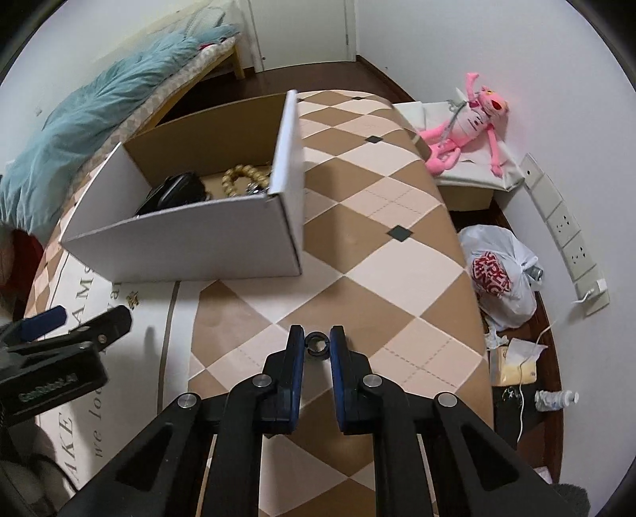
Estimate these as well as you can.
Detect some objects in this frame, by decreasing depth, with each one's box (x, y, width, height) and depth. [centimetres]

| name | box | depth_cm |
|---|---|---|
| pink panther plush toy | [419, 73, 90, 104] | 44.7 |
| white plastic bag | [458, 225, 80, 105] | 41.2 |
| wooden bead bracelet | [221, 165, 48, 32] | 19.4 |
| wooden bed | [26, 90, 467, 427] | 15.3 |
| white cardboard box | [60, 91, 244, 191] | 11.4 |

